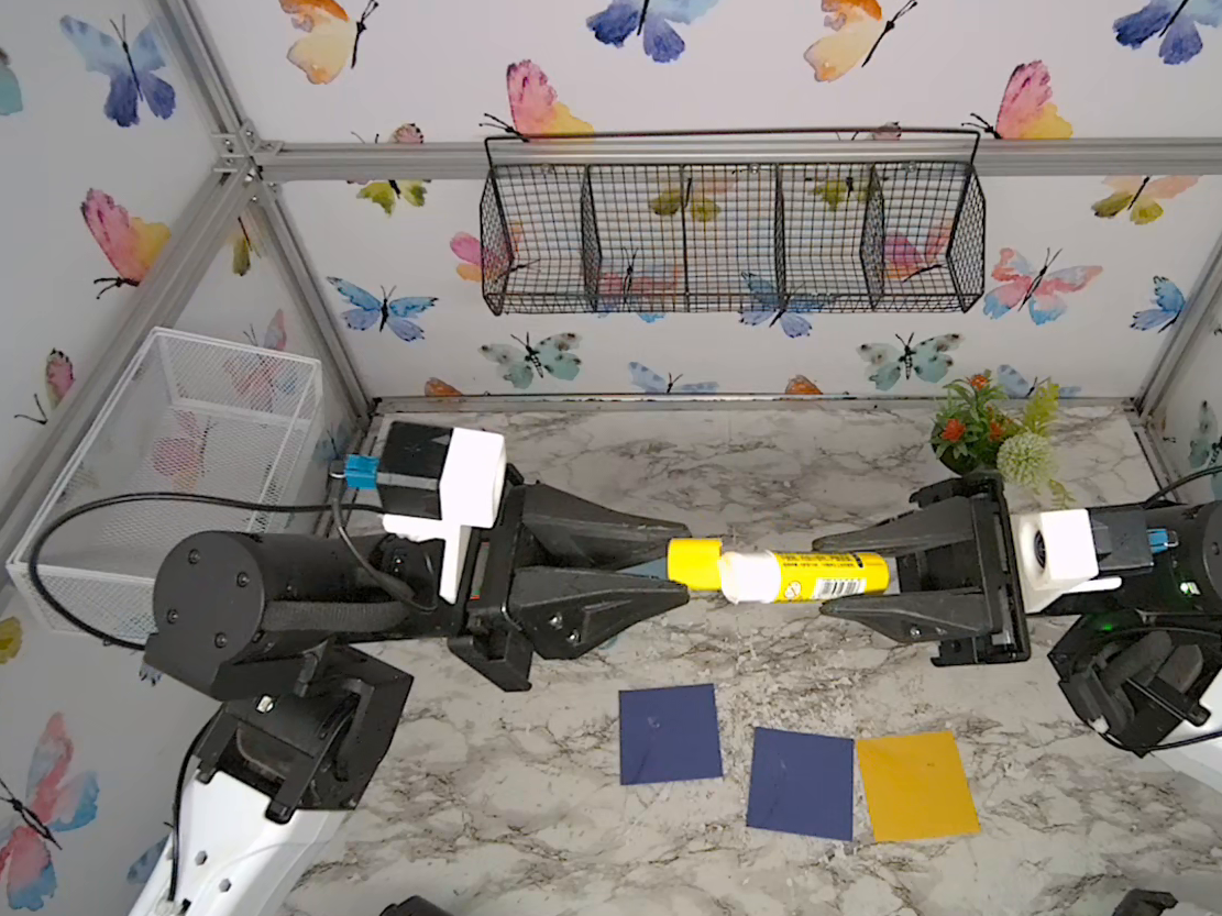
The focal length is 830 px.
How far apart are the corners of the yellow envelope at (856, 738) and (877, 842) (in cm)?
10.9
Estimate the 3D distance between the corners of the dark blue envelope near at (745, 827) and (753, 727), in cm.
10.7
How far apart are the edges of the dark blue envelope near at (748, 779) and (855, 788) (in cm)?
11.4
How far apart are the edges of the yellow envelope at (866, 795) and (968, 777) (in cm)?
11.3
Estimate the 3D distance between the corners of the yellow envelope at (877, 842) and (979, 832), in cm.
10.8
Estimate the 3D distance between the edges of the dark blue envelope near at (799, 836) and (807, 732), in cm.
11.0
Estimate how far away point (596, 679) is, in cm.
96.0
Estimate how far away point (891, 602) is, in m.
0.41
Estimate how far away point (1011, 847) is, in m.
0.84
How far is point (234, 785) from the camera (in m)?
0.41
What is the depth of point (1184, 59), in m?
0.89
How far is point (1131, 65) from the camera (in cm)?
89.7
